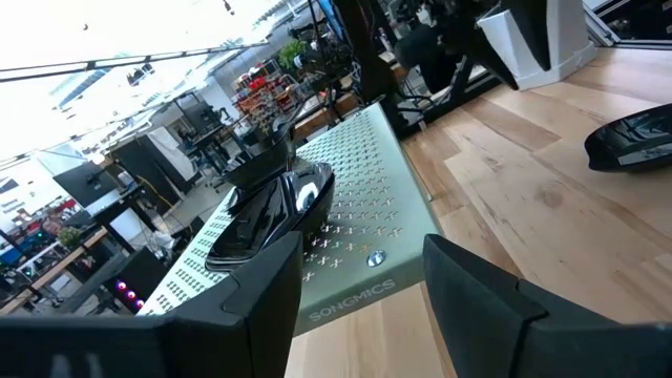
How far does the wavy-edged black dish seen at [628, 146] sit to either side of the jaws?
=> right 25.1 centimetres
